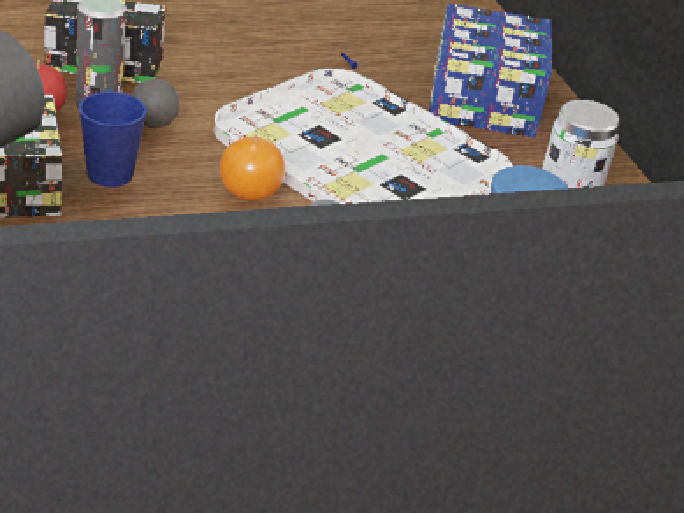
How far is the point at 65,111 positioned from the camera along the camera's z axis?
1.596 metres

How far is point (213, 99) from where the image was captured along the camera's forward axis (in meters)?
1.662

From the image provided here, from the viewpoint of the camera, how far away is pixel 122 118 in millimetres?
1493

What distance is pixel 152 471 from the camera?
0.977m

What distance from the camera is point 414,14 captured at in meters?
1.916

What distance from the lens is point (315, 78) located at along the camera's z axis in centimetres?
172.6

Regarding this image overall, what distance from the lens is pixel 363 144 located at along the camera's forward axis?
1.615 meters

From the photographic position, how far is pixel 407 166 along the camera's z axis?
1.590 meters

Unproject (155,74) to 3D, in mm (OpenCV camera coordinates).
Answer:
(-225, -220, 1675)

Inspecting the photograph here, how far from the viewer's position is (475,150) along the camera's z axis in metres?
1.638
